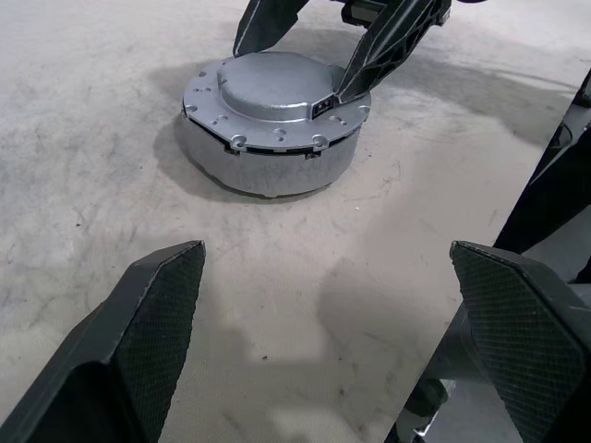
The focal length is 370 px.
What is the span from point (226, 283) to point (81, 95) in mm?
170

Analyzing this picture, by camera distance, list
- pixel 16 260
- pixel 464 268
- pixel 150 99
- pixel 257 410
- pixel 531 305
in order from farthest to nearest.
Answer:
pixel 150 99 → pixel 16 260 → pixel 257 410 → pixel 464 268 → pixel 531 305

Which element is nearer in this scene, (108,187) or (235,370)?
(235,370)

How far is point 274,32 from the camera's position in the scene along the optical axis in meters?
0.221

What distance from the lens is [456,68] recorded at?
301mm

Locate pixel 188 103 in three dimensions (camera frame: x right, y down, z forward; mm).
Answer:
(-51, -58, 179)

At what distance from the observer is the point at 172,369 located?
0.263 feet

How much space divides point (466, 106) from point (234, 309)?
0.221m

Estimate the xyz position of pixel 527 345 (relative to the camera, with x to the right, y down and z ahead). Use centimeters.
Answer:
(4.5, 2.4, 7.1)

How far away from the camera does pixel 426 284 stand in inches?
6.13

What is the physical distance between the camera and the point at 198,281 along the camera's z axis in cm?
10.5

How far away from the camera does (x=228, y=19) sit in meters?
0.325

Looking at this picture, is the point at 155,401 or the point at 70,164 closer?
the point at 155,401

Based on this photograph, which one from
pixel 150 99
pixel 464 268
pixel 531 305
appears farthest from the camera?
pixel 150 99

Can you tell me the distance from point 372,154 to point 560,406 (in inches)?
6.61

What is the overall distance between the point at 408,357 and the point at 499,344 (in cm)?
5.8

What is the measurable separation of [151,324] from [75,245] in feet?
0.361

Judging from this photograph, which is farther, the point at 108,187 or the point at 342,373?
the point at 108,187

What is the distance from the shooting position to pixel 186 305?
0.303ft

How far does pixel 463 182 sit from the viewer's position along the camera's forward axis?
0.671 feet

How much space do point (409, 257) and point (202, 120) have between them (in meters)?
0.113

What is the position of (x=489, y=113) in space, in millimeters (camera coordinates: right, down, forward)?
(139, -77, 258)

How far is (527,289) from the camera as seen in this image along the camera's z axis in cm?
7.1
